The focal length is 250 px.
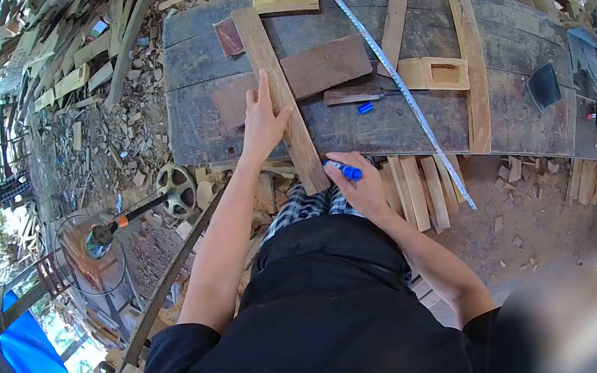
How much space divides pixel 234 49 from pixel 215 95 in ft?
0.378

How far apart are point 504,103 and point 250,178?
0.578 metres

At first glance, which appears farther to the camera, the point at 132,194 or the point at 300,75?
the point at 132,194

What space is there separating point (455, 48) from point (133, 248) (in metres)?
2.559

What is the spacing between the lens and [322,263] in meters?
0.318

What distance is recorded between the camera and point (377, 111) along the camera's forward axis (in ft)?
1.550

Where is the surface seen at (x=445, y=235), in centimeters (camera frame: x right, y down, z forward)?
(86.8, 29.4, 125.8)

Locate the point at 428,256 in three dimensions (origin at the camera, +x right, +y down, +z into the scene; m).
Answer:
(0.205, 0.112, 0.342)

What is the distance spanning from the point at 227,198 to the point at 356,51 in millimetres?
347

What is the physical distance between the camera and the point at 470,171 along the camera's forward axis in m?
1.116

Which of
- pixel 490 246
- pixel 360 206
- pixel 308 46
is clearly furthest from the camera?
pixel 490 246

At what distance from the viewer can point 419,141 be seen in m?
0.475

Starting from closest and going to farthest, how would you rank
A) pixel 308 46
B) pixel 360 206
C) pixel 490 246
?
1. pixel 360 206
2. pixel 308 46
3. pixel 490 246

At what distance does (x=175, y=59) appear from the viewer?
0.522 metres

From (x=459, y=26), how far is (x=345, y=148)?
387mm

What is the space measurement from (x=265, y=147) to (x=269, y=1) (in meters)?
0.343

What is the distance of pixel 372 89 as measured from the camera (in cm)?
44.4

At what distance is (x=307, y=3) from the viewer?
0.416 m

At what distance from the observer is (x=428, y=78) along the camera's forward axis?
0.389 meters

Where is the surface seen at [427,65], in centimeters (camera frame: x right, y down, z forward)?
(24.1, -23.3, 38.2)

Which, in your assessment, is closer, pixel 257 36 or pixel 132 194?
pixel 257 36

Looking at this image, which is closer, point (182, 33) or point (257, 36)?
point (257, 36)

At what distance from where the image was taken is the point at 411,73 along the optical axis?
1.349ft
